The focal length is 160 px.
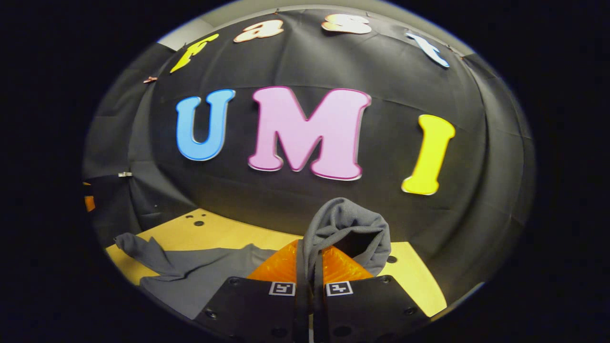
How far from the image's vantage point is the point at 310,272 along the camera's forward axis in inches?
3.56

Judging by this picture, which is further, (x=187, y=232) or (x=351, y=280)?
(x=187, y=232)

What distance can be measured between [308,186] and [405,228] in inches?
17.93

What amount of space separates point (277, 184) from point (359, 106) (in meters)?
0.39

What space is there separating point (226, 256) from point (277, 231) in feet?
0.87

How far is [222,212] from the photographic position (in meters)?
0.64

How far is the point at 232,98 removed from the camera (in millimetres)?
440

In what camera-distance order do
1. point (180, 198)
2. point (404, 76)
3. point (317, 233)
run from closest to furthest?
point (317, 233) → point (404, 76) → point (180, 198)

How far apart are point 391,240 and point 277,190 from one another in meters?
0.53

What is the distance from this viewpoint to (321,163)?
18.23 inches

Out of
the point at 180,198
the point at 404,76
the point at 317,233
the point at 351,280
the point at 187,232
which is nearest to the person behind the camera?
the point at 351,280

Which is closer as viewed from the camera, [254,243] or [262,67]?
[262,67]

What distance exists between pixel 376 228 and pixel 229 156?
0.53 meters

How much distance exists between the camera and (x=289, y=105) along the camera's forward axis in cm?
42.2

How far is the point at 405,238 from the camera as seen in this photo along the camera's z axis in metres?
0.52

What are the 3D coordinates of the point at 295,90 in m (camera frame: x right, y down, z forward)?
(-0.032, -0.302, 0.410)

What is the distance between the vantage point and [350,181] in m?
0.47

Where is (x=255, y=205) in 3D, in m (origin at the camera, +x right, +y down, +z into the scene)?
(-0.200, 0.134, 0.574)

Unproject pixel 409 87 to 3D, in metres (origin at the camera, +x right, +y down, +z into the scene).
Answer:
(0.350, -0.337, 0.342)

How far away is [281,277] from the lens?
78 mm

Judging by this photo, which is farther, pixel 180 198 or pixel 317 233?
pixel 180 198

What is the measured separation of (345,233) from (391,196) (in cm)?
42.1

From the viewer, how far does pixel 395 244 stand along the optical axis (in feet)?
1.69
